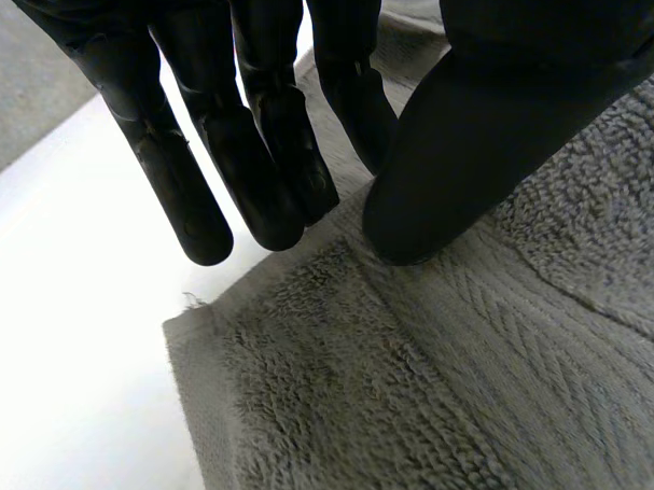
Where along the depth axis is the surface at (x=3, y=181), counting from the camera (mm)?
494
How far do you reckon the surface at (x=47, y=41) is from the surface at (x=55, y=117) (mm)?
92
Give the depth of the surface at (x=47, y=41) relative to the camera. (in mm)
533
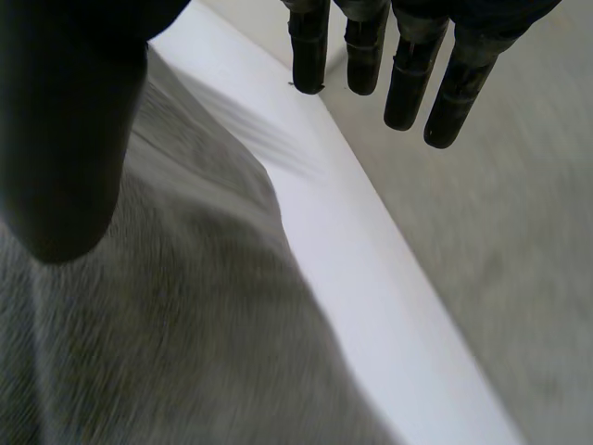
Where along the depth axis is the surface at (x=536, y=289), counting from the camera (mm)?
547
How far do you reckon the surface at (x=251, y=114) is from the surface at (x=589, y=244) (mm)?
514
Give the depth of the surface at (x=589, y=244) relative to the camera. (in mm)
516
